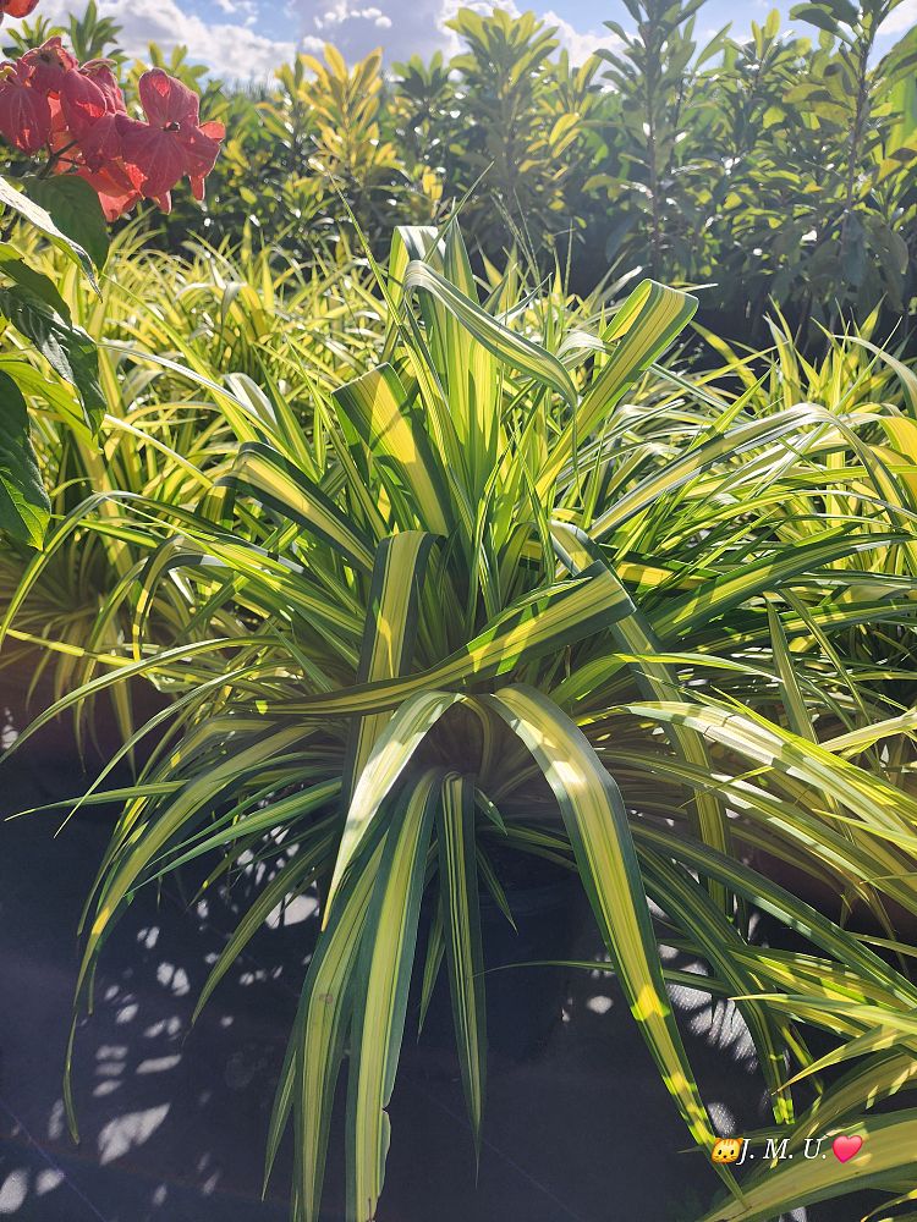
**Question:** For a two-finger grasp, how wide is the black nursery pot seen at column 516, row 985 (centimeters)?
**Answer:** 21 centimeters

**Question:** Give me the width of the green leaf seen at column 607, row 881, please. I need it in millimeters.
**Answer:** 38 millimeters

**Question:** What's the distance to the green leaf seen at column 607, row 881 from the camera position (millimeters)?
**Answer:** 859 millimeters

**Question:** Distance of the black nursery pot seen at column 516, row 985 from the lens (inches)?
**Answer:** 46 inches

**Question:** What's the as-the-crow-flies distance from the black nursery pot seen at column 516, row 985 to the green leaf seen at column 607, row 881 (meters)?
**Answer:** 0.36 meters

